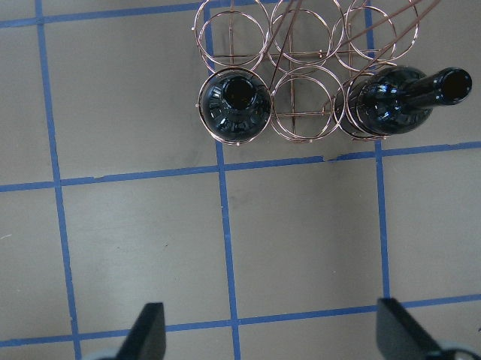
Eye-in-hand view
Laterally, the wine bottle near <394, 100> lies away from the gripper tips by 13.8 cm to the right.
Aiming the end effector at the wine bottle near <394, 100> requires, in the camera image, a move up.
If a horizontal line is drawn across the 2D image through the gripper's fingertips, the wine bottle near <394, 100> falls above it.
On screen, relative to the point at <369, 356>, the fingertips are higher.
